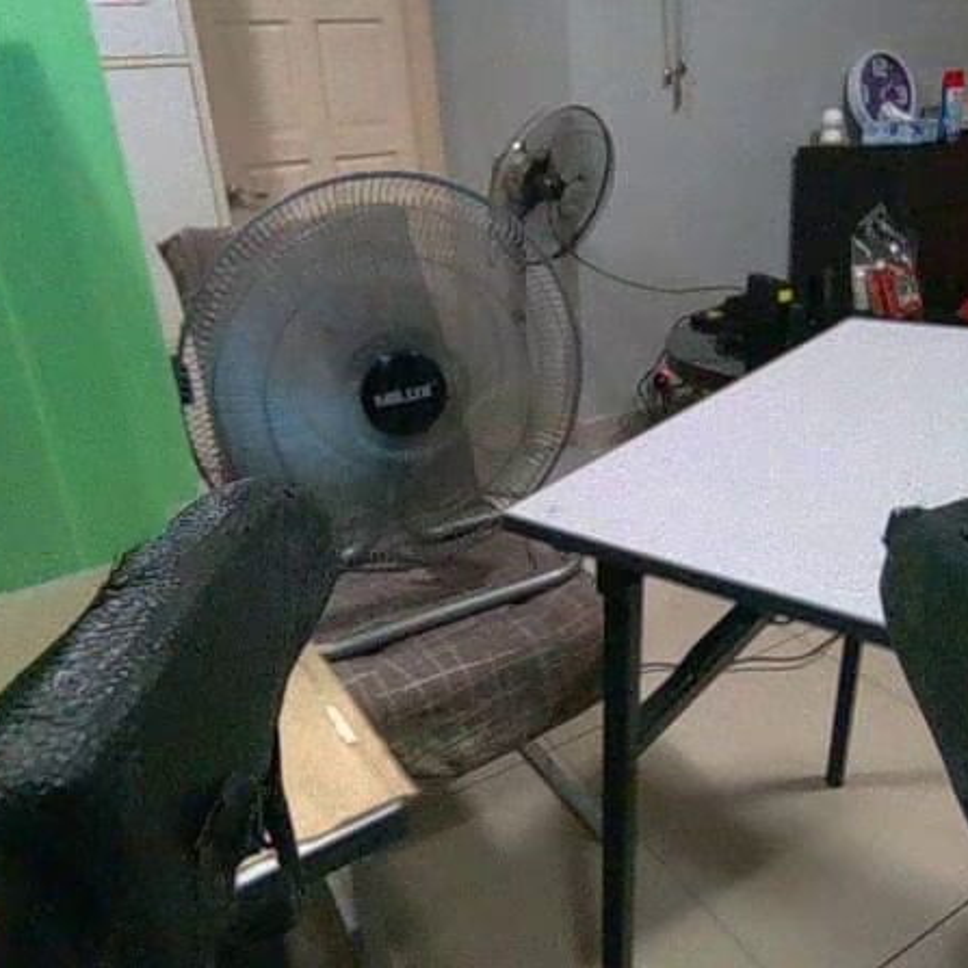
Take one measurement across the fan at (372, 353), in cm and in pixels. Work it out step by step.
Actual span: about 43.0 cm
Endpoints: (214, 262), (556, 460)
Span in the image = sqrt((556 - 214)^2 + (460 - 262)^2) = 395 px
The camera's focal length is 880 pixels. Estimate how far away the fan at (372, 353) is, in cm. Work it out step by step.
Distance = focal length * actual span / span in the image = 880 * 43.0 / 395 = 95.8 cm
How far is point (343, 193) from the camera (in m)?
0.903
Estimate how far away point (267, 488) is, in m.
0.090
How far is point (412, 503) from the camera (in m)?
0.985
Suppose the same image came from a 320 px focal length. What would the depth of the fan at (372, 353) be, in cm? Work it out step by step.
Distance = focal length * actual span / span in the image = 320 * 43.0 / 395 = 34.8 cm
